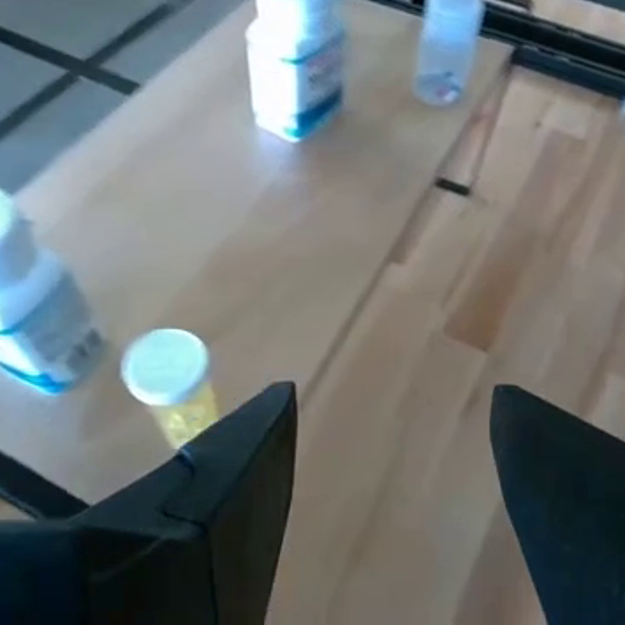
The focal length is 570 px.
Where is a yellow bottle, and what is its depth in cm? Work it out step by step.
Location: (168, 374)
Endpoints: (144, 403), (208, 356)
Size in pixels = √((208 − 144)² + (403 − 356)²) = 79 px
Actual size ≈ 2.5 cm
Depth = focal length × actual size / size in pixels = 570 × 2.5 / 79 = 18.0 cm
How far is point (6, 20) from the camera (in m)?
2.037
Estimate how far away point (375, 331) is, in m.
0.440
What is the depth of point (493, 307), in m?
0.458
